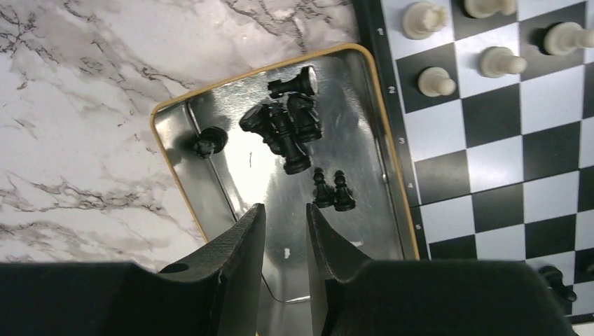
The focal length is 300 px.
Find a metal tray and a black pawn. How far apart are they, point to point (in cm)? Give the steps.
Metal tray: pixel (230, 181), depth ≈ 21.7 cm
Black pawn: pixel (345, 201), depth ≈ 20.5 cm
Difference in the image plane ≈ 8.2 cm
Depth difference = 21.7 - 20.5 = 1.2 cm
Straight-line distance = √(difference in the image plane² + depth difference²) = √(8.2² + 1.2²) = 8.3 cm
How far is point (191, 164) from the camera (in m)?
0.185
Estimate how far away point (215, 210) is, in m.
0.205
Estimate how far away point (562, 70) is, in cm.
16.2
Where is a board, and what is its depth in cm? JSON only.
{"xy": [496, 140], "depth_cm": 18.0}
